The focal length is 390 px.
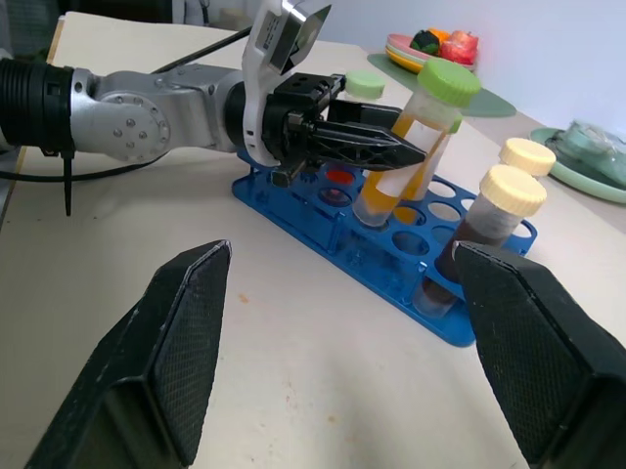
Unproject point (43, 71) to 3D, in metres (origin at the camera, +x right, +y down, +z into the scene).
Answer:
(-0.169, -0.101, 0.242)

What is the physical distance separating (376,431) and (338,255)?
13.1 centimetres

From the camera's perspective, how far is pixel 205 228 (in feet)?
1.001

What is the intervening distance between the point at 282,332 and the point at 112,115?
0.178 metres

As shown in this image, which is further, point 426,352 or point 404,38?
point 404,38

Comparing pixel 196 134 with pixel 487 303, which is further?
pixel 196 134

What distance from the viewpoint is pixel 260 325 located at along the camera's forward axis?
24.3 centimetres

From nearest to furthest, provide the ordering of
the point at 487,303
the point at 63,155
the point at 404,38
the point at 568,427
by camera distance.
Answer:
1. the point at 568,427
2. the point at 487,303
3. the point at 63,155
4. the point at 404,38

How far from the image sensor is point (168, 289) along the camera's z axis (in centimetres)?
7.1

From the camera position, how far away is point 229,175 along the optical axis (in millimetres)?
369

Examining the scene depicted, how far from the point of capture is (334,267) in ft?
0.987

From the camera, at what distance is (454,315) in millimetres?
271

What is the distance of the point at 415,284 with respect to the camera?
26.1cm

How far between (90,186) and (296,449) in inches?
10.29

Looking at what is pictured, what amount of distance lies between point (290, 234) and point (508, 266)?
0.247 metres

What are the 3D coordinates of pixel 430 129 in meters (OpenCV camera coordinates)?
(0.078, -0.066, 0.249)

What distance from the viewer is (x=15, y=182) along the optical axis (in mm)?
305

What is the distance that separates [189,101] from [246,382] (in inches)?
7.17

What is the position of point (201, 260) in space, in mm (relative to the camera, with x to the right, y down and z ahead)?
(-23, 6, 82)

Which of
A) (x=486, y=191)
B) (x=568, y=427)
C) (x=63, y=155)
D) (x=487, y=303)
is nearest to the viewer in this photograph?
(x=568, y=427)

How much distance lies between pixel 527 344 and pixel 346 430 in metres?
0.158

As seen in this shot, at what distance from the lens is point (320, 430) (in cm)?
19.9

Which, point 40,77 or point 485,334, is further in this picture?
point 40,77
